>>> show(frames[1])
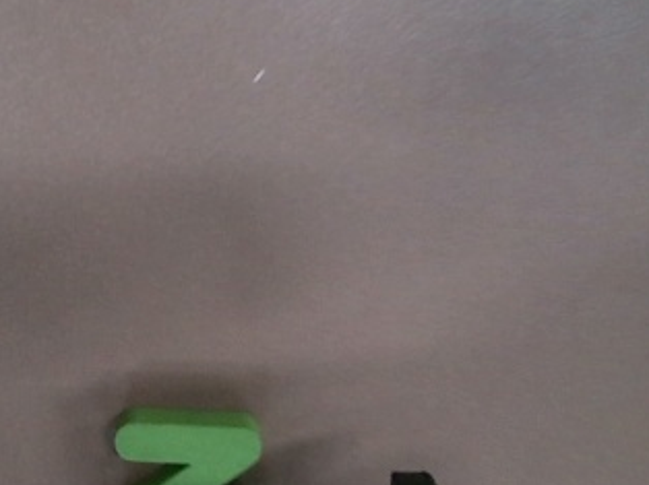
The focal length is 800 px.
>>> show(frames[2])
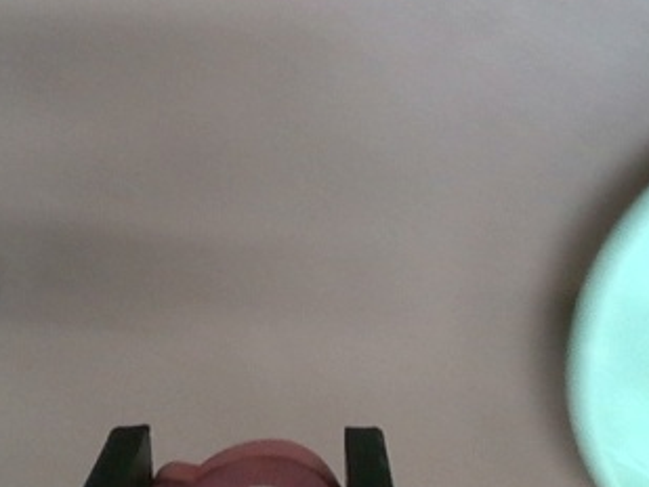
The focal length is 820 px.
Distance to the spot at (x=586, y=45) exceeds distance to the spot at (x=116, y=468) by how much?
Roughly 15.9 cm

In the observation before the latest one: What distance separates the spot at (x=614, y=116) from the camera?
Roughly 17.9 cm

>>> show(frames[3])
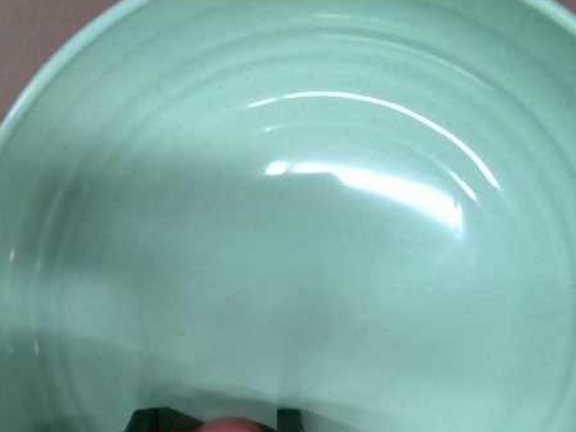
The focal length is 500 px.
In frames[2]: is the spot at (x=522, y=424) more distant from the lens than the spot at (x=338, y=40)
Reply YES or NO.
YES

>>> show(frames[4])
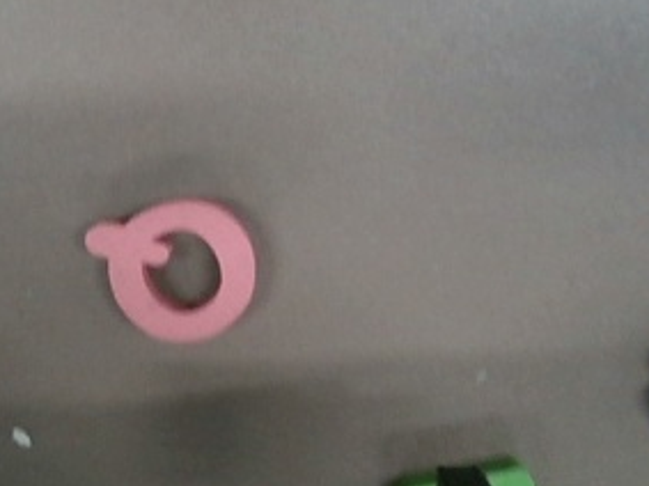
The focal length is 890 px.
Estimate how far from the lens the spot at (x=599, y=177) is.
Roughly 20.7 cm

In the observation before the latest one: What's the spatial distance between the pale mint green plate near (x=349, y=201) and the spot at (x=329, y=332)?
Roughly 3.9 cm

